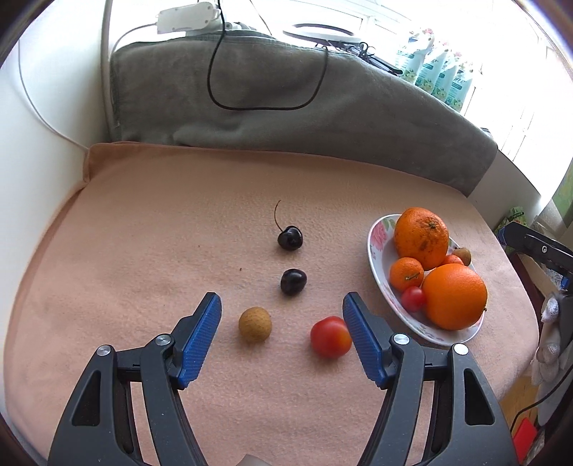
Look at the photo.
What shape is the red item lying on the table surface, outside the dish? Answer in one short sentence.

It is roughly round, like a ball.

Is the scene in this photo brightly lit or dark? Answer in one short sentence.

The scene is brightly lit.

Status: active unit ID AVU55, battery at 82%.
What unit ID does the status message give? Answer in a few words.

AVU55

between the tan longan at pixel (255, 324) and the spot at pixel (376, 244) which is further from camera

The spot at pixel (376, 244) is the more distant one.

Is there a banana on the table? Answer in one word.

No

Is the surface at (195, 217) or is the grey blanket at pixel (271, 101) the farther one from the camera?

Looks like the grey blanket at pixel (271, 101).

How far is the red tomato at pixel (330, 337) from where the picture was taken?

Roughly 14.4 centimeters from the viewpoint.

